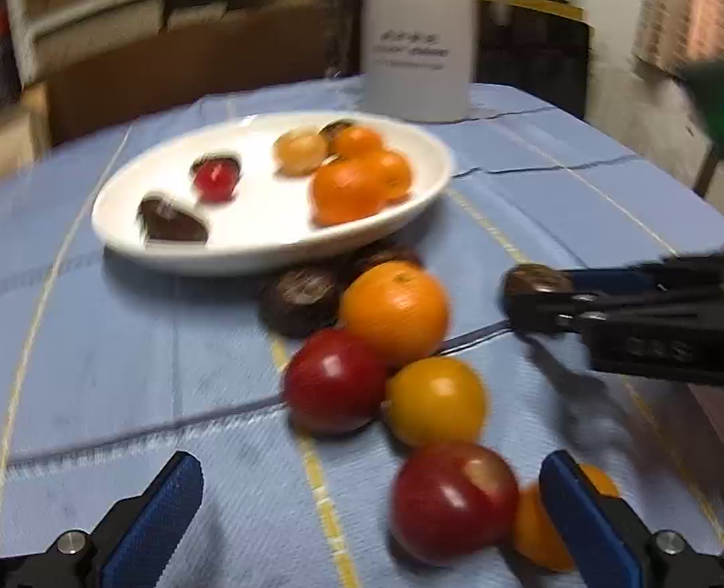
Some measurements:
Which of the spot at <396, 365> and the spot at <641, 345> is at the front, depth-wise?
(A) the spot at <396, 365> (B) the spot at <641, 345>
B
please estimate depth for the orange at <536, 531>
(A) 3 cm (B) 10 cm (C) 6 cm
B
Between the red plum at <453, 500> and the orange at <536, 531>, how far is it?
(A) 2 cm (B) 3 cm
B
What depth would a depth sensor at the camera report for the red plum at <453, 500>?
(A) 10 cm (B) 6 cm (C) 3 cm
A
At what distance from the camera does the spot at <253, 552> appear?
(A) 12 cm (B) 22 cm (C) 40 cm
A
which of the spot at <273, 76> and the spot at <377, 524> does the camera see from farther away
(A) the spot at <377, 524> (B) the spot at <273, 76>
B
